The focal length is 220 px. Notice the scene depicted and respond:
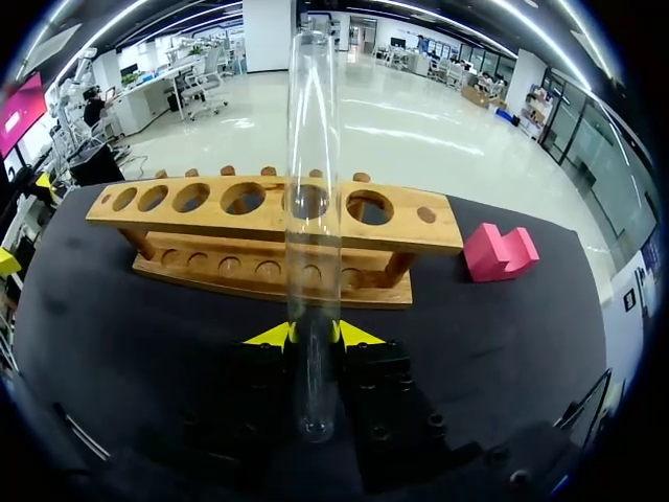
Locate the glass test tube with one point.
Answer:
(310, 188)

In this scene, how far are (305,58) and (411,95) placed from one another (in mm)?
4095

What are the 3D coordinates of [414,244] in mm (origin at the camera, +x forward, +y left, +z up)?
(89, -40, 0)

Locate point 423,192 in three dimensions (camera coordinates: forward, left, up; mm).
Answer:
(105, -54, 27)

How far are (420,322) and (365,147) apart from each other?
1848 mm

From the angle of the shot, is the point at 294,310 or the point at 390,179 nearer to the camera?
the point at 294,310

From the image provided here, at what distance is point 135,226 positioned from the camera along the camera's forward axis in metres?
0.094

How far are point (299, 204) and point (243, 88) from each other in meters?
4.003

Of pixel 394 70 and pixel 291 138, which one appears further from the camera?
pixel 394 70

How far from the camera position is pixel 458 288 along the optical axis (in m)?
0.165

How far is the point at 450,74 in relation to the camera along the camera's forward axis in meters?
3.825

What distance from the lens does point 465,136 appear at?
2.245 metres

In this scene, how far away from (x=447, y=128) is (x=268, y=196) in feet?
10.433

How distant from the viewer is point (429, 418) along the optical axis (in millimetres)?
45

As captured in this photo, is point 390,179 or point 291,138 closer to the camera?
point 291,138

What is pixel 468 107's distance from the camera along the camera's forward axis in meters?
3.276

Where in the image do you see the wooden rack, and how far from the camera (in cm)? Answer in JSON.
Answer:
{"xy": [208, 224], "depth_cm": 8.9}

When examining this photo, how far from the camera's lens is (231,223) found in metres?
0.090

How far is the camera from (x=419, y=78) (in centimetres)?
400.9
